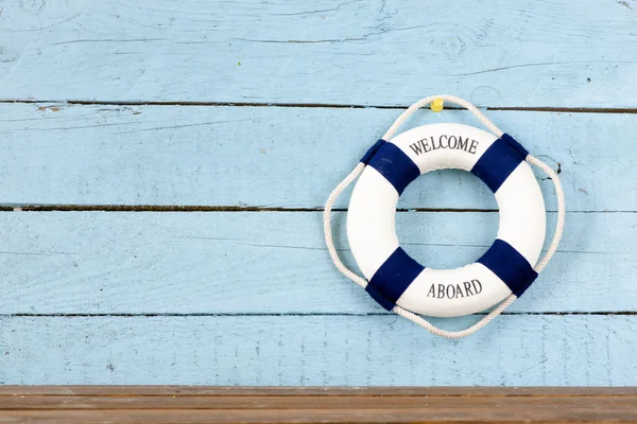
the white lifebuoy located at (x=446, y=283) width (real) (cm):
19.3
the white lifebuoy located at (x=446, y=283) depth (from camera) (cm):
75.8
